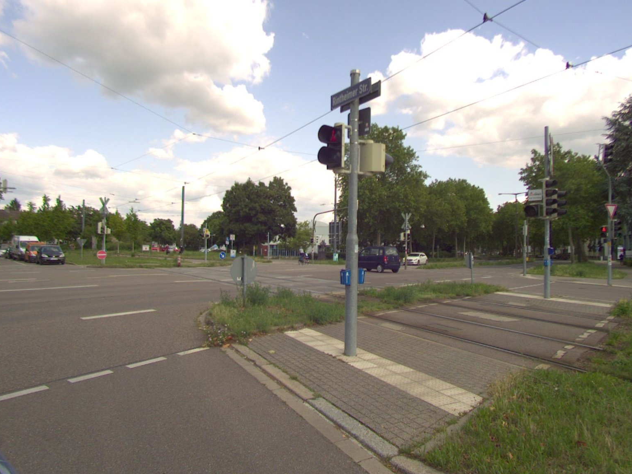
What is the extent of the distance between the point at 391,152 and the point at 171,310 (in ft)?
20.0

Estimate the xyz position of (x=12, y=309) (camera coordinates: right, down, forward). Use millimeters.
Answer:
(-6714, 1565, 8896)

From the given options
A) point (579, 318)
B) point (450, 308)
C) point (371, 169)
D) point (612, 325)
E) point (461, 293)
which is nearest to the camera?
point (371, 169)

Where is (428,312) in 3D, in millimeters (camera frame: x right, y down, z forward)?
(2646, 1720, 9716)

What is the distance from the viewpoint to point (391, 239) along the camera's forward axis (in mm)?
68133

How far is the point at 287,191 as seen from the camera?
67603 millimetres

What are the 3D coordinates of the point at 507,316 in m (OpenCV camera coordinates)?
(4.24, 1.71, 9.21)

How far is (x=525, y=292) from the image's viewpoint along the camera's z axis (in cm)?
1459

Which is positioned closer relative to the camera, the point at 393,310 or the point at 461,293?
the point at 393,310

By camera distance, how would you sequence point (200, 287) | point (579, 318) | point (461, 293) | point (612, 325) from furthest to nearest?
point (200, 287) → point (461, 293) → point (579, 318) → point (612, 325)

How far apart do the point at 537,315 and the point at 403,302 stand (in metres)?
3.03

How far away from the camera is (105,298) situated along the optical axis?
11.0 meters

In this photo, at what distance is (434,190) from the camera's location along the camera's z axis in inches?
2925

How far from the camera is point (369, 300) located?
11821 mm

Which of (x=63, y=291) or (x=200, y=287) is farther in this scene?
(x=200, y=287)

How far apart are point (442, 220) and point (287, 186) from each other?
25.7 metres

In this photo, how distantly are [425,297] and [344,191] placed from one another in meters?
44.8

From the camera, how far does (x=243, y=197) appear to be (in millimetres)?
62013

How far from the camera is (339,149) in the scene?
16.9 feet

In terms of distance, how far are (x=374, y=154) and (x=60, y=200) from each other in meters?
49.2

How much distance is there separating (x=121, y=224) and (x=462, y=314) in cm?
5721

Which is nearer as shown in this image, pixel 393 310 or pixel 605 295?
pixel 393 310

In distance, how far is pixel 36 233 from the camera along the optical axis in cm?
4922
